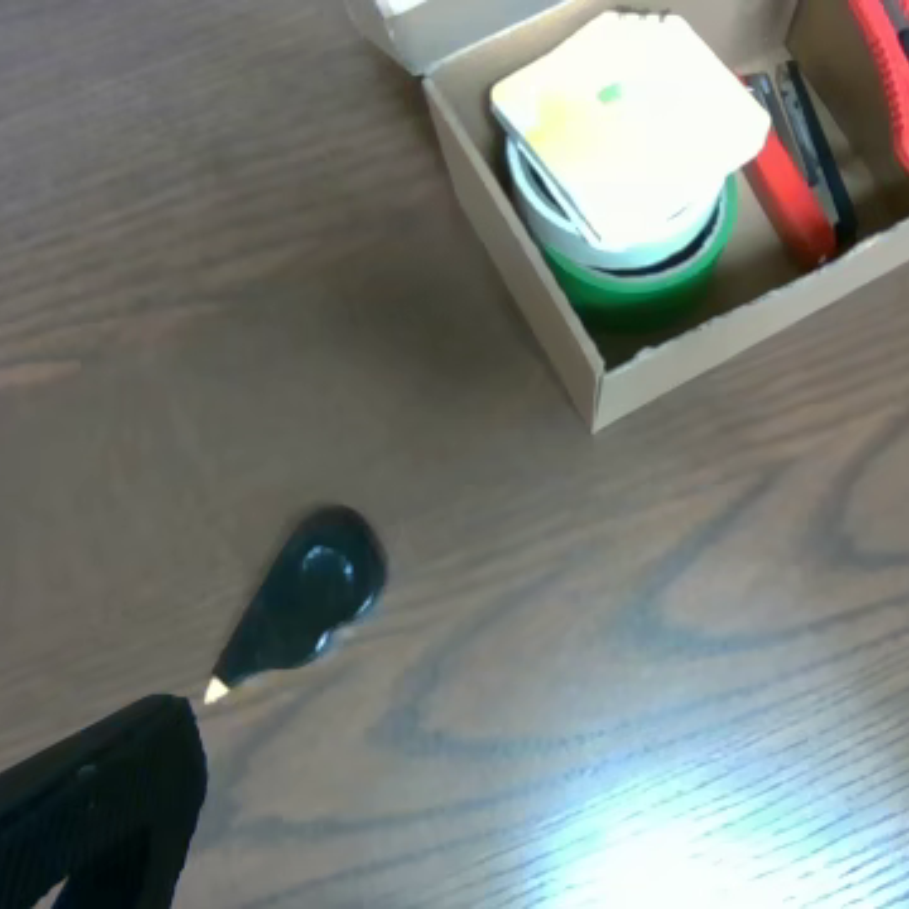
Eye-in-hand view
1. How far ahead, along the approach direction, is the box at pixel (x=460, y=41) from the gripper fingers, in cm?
27.5
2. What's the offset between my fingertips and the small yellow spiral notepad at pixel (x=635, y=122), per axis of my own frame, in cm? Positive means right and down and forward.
[+2.4, -5.0, +25.7]
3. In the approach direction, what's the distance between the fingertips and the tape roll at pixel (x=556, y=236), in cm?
24.8
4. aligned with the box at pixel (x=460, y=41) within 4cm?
no
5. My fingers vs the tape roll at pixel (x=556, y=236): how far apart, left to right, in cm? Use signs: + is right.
-0.5
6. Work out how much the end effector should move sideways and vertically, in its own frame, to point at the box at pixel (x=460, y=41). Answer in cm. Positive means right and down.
[-4.2, -7.7]
